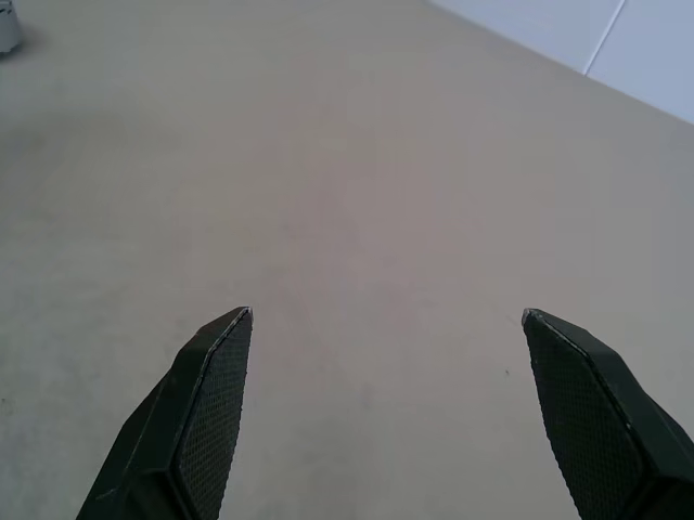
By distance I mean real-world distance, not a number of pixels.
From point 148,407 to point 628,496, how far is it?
0.250ft

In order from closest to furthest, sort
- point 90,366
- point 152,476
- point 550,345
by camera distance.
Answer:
point 152,476, point 550,345, point 90,366

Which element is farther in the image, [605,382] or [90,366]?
[90,366]

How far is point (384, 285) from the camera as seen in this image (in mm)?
207

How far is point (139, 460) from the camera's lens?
6.1 cm

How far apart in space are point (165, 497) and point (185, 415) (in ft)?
0.039

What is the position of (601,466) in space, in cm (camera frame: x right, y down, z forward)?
(4.3, 3.5, 7.0)

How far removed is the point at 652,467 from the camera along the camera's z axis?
6.0 centimetres

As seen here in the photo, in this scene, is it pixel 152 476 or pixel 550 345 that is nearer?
pixel 152 476

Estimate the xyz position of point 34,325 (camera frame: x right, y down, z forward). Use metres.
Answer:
(-0.124, 0.028, 0.170)

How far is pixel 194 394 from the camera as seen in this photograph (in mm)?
71

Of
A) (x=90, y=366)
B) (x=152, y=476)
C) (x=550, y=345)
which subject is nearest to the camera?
(x=152, y=476)

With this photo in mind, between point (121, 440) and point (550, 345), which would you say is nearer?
point (121, 440)

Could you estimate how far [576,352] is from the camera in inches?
3.16

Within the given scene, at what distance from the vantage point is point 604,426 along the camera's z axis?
0.070 metres

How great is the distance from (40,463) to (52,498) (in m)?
0.013

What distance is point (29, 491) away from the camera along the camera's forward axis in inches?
5.25

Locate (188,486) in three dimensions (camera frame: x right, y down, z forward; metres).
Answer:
(-0.023, 0.035, 0.064)

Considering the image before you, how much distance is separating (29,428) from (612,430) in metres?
0.172

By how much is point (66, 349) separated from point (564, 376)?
0.172m

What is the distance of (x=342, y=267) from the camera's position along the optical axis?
21.3 cm

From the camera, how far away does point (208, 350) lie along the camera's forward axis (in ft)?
0.261
